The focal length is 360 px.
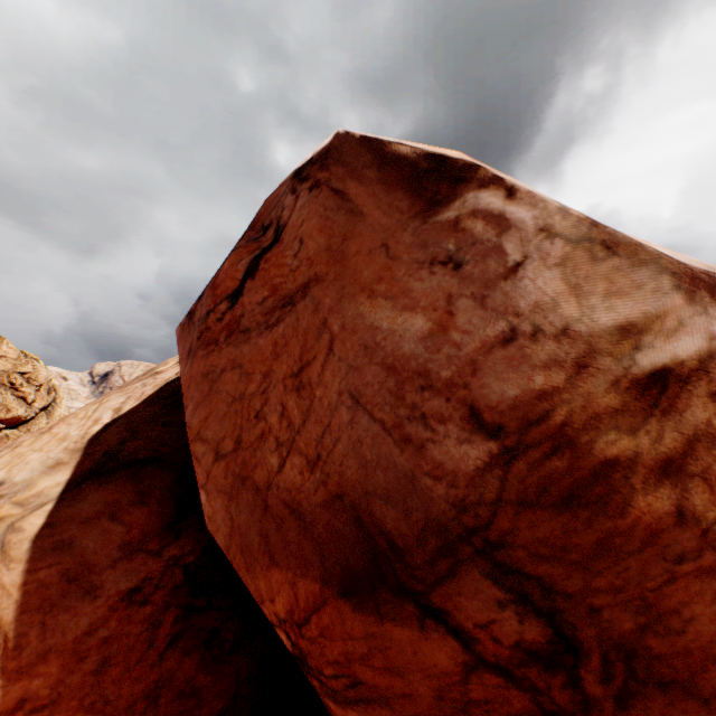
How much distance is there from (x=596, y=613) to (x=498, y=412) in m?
2.24

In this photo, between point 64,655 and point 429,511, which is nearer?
point 429,511

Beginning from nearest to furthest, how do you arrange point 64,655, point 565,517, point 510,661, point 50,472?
point 565,517 → point 510,661 → point 64,655 → point 50,472

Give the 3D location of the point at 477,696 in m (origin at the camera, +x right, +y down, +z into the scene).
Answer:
(1.44, 4.10, 4.34)

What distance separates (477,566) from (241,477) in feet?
14.1

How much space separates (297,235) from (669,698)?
7.76 meters

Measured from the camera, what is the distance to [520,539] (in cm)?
363

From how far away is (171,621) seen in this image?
7605 millimetres

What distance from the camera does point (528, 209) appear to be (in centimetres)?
455

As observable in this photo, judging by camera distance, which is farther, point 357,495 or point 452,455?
point 357,495

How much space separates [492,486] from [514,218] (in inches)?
129

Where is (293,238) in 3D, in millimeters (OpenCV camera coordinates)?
(-1230, -2279, 6848)

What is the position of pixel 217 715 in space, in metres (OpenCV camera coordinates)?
(-3.07, 7.82, 7.83)

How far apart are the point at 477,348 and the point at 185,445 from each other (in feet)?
25.8

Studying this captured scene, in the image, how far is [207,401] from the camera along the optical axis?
280 inches

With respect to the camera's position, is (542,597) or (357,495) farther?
(357,495)

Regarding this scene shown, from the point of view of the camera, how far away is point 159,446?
8.80 m

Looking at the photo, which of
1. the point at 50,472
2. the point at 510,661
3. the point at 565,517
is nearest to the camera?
the point at 565,517

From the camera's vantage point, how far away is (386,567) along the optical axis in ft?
14.1

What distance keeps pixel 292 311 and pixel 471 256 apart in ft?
10.4

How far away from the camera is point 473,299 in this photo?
14.5 feet

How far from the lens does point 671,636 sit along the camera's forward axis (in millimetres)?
3508

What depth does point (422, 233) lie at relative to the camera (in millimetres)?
5152
